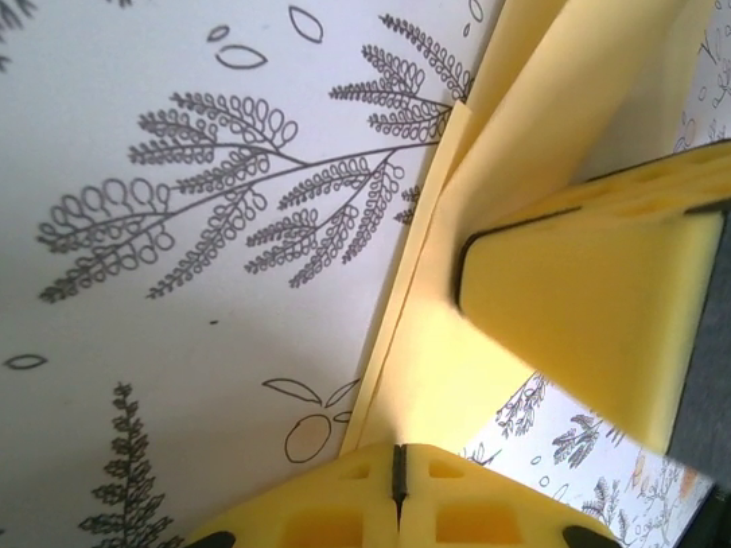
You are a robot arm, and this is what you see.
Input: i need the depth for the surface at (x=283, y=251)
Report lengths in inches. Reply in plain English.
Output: Relative to the camera, the surface at (x=283, y=251) sits at a depth of 2.8 in.
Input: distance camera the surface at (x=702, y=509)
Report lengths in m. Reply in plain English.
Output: The surface at (x=702, y=509) sits 0.334 m from the camera.
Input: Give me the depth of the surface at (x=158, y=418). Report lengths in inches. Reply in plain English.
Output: The surface at (x=158, y=418) appears at a camera distance of 2.5 in.
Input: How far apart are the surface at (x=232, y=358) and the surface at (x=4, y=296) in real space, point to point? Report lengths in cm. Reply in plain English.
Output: Going straight from the surface at (x=232, y=358) to the surface at (x=4, y=296) covers 2.6 cm.
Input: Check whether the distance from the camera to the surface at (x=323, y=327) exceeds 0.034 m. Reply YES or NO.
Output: YES
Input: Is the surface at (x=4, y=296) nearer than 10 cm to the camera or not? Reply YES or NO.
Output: YES
